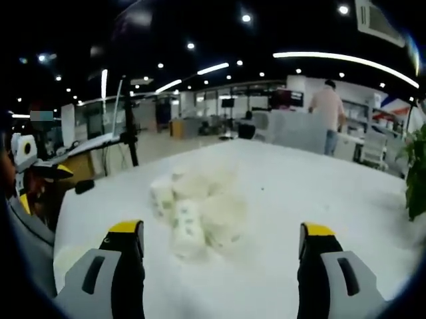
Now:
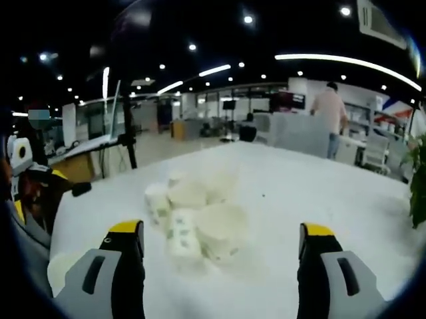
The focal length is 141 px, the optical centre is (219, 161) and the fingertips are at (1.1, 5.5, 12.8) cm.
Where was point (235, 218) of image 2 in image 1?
[236, 208]
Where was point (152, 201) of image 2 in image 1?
[157, 194]
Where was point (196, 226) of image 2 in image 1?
[200, 215]
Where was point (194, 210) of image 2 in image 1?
[197, 201]
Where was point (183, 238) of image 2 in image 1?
[188, 227]
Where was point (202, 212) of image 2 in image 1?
[204, 203]
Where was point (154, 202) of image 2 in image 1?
[159, 195]
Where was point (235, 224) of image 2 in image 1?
[236, 214]
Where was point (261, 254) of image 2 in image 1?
[261, 244]
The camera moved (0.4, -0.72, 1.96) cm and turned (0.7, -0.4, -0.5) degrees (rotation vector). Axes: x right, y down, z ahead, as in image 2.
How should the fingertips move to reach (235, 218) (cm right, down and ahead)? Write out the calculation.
Match in image 1: (236, 208)
Lens distortion: small
Without the rotation = (236, 208) rotated by (-0.7, 0.4, 0.5) degrees = (237, 210)
Disparity in y = 210 - 218 = -8 px, too small to triangulate
Depth by eye ≈ 18.5 cm
Right of the camera ≈ 2.3 cm
Down from the camera ≈ 8.0 cm
Offset = (right, down, depth) - fingertips = (2.3, 8.0, 18.5) - (1.1, 5.5, 12.8) = (1.2, 2.5, 5.7) cm
Is that point where the fingertips would close? no
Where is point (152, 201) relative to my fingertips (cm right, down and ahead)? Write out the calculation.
Match in image 1: (157, 194)
Lens distortion: too large to triangulate
Depth by eye ≈ 23.1 cm
Right of the camera ≈ -12.4 cm
Down from the camera ≈ 7.4 cm
Offset = (right, down, depth) - fingertips = (-12.4, 7.4, 23.1) - (1.1, 5.5, 12.8) = (-13.5, 1.9, 10.3) cm
Is that point where the fingertips would close? no
